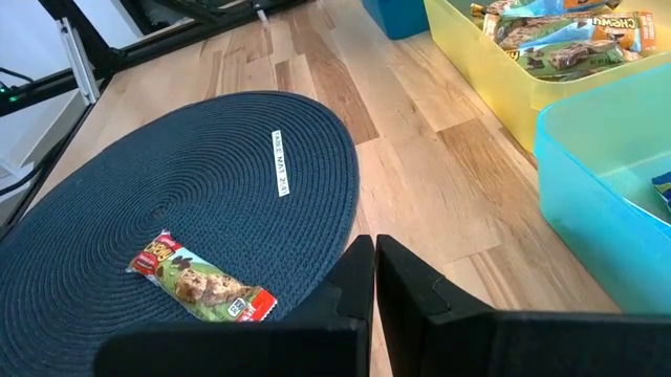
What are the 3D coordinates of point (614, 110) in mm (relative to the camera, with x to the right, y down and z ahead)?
(156, -44, 196)

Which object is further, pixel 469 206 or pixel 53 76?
pixel 53 76

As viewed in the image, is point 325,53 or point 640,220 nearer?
point 640,220

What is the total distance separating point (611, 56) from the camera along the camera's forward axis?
0.889 ft

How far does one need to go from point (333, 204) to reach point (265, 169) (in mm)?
87

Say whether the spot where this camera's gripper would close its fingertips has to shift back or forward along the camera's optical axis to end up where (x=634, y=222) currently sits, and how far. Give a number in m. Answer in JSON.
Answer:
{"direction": "forward", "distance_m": 0.029}

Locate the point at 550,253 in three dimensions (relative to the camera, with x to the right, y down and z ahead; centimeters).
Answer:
(12.3, 3.7, 20.0)

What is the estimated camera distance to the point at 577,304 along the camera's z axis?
17.9cm

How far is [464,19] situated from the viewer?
0.279 metres

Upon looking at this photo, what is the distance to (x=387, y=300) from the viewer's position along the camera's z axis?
0.086m

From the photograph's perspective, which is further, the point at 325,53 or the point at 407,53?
the point at 325,53

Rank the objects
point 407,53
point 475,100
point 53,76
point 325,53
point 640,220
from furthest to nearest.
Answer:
1. point 53,76
2. point 325,53
3. point 407,53
4. point 475,100
5. point 640,220

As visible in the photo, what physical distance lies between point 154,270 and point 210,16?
510 mm

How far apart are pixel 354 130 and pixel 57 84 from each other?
534 mm

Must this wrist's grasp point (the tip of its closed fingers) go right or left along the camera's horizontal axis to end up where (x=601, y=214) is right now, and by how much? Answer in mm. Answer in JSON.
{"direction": "right", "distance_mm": 109}

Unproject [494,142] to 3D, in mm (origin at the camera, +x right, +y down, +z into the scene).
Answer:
(122, -36, 271)

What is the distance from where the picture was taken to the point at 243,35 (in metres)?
0.588

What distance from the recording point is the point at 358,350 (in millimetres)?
40

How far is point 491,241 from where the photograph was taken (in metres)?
0.216

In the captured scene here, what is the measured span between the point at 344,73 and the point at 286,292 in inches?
10.59

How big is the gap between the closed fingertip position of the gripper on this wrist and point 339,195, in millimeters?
167

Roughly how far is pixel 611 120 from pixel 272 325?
23.6cm

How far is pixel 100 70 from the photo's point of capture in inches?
23.45

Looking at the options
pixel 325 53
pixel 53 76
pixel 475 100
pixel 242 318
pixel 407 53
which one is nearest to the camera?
pixel 242 318

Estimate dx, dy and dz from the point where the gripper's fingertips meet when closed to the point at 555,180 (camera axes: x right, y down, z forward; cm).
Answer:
(10.6, -2.3, 7.7)

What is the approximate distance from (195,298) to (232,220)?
7.6cm

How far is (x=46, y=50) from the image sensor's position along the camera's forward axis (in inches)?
83.77
